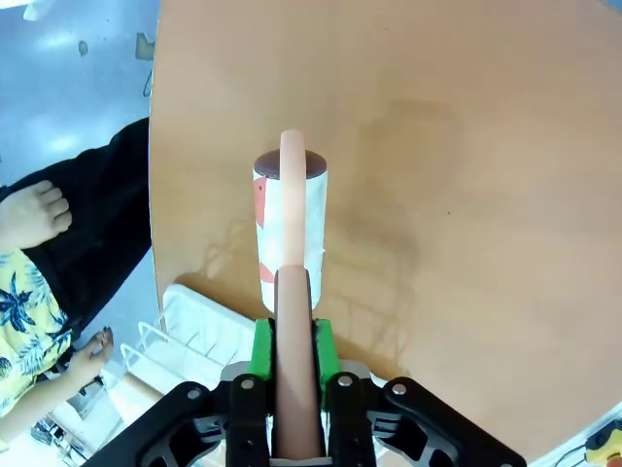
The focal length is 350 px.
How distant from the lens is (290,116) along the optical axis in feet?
0.790

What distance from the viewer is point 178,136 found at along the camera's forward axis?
0.277m

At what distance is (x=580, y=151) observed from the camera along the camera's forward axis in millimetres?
185

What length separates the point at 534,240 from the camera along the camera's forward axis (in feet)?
0.753

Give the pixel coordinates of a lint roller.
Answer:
(290,229)

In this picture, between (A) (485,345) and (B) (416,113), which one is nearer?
(B) (416,113)

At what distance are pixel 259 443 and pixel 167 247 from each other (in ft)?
1.001

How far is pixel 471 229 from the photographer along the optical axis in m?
0.243

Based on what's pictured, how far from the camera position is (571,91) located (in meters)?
0.168

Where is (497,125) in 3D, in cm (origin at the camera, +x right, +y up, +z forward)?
(12.0, 7.5, 19.9)

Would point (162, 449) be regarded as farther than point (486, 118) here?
No

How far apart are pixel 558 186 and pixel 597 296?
0.387ft

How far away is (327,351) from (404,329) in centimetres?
21.2

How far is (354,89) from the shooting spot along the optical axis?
0.218m

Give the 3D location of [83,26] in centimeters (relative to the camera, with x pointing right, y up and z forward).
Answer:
(-82.1, 76.5, 90.1)

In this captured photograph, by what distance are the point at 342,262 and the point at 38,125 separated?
5.688 ft

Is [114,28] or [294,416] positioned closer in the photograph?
[294,416]

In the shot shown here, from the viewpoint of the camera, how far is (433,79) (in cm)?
19.8
